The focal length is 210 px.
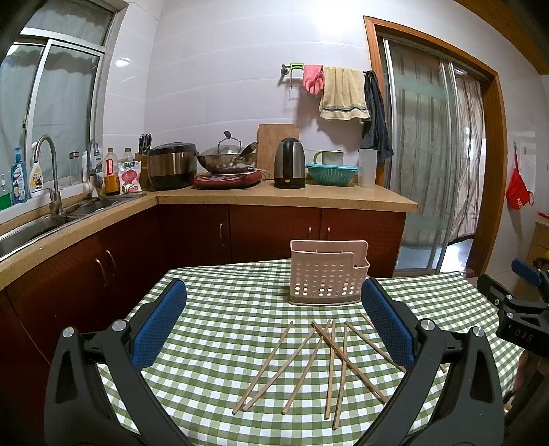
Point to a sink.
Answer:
[41, 220]

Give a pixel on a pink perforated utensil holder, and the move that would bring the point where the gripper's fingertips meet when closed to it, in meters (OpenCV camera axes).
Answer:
[328,273], offset (0.118, 0.078, 0.311)

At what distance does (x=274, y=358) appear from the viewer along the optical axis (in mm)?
325

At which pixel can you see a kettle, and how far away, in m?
[290, 163], 0.895 m

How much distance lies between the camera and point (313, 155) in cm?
109.1

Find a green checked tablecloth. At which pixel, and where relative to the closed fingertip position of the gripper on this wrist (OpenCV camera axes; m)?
(213, 343), offset (-0.119, 0.205, 0.222)

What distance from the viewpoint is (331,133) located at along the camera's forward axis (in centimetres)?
120.5

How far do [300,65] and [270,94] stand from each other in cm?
28.1

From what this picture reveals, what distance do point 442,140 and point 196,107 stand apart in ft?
6.504

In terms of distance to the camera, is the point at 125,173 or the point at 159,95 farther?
the point at 159,95

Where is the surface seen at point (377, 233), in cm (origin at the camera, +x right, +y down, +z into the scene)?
(42.1, 4.8, 78.8)

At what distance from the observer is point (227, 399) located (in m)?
0.234

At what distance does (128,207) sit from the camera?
667mm

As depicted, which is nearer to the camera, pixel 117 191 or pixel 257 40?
pixel 117 191

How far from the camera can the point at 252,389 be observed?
0.258 metres

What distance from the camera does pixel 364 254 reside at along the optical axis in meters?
0.478

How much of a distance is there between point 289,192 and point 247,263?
0.338 meters

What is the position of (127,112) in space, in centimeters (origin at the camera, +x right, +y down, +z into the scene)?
(-106.4, -79.1, 110.9)

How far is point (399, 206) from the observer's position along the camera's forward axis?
2.371 feet

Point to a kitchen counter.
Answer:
[285,199]

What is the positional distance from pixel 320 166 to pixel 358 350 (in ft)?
2.810

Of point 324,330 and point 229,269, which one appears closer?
point 324,330
